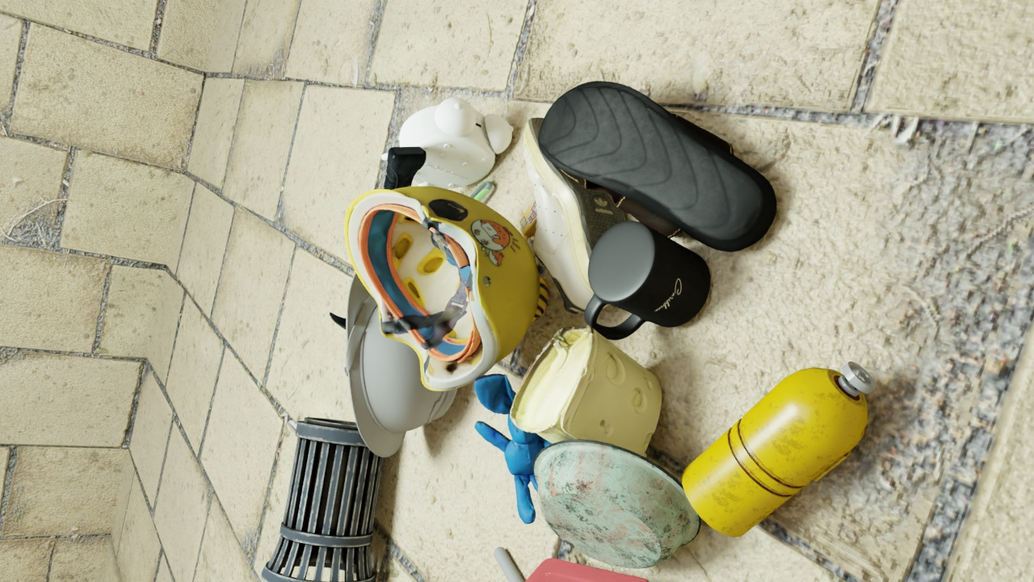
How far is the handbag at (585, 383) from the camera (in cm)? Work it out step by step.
Edge pixels: (529, 367), (657, 426)
Real span parallel to the image plane ≈ 13.2 cm
Apparent span = √((657 − 529)² + (426 − 367)²) = 141 px
Focal length ≈ 740 px
Distance = focal length × real span ÷ apparent span = 740 × 13.2 ÷ 141 = 69.3 cm
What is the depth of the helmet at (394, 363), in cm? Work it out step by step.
Edge pixels: (350, 290), (451, 406)
Real span parallel to the image plane ≈ 20.4 cm
Apparent span = √((451 − 350)² + (406 − 290)²) = 154 px
Distance = focal length × real span ÷ apparent span = 740 × 20.4 ÷ 154 = 98.0 cm
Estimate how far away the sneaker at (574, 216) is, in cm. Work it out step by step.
Edge pixels: (531, 118), (579, 313)
Real span parallel to the image plane ≈ 22.2 cm
Apparent span = √((579 − 531)² + (313 − 118)²) = 201 px
Distance = focal length × real span ÷ apparent span = 740 × 22.2 ÷ 201 = 81.7 cm
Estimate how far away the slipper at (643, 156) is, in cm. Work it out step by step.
Edge pixels: (550, 107), (768, 230)
Real span parallel to the image plane ≈ 24.4 cm
Apparent span = √((768 − 550)² + (230 − 107)²) = 250 px
Distance = focal length × real span ÷ apparent span = 740 × 24.4 ÷ 250 = 72.2 cm
